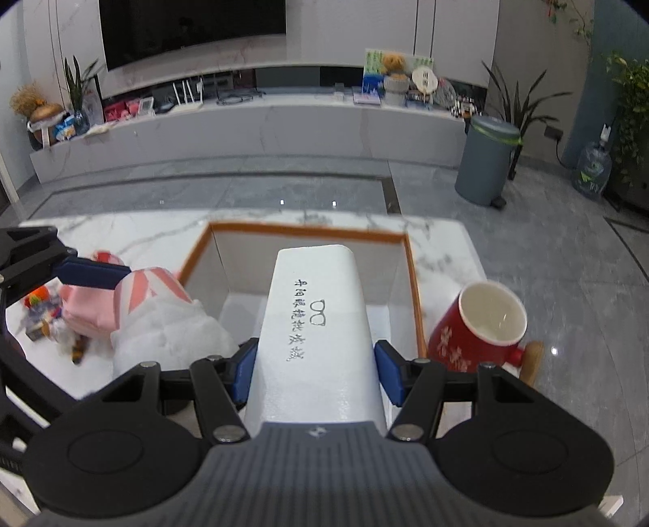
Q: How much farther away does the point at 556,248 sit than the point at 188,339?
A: 0.958 m.
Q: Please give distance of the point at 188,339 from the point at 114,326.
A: 0.246 m.
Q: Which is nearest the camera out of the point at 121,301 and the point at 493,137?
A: The point at 121,301.
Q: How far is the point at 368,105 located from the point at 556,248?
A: 1.192 m.
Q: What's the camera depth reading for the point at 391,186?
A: 1.390 m.
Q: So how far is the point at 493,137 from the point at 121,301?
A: 1.391 m.
